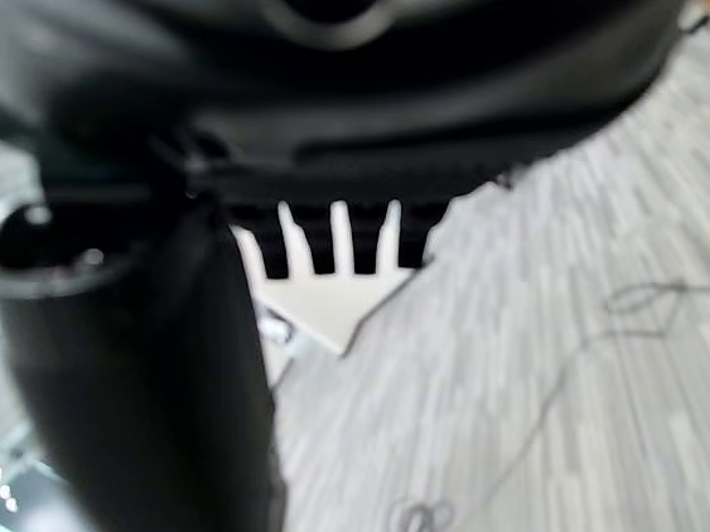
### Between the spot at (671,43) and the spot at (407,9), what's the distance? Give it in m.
0.044 metres or so.

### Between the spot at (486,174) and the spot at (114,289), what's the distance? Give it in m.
0.063 metres or so.

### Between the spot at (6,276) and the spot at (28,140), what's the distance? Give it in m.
0.019 metres or so.

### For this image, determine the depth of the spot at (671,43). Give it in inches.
About 2.3 inches from the camera.

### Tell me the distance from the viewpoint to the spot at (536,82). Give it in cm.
Depth: 5.2 centimetres.

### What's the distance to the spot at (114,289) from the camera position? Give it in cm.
Its depth is about 5.2 centimetres.

